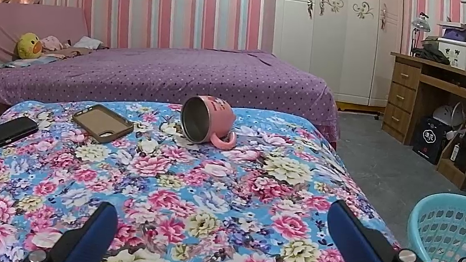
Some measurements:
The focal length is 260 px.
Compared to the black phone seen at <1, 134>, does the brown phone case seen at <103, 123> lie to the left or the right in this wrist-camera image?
right
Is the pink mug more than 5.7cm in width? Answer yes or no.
yes
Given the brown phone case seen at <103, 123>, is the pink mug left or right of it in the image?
right
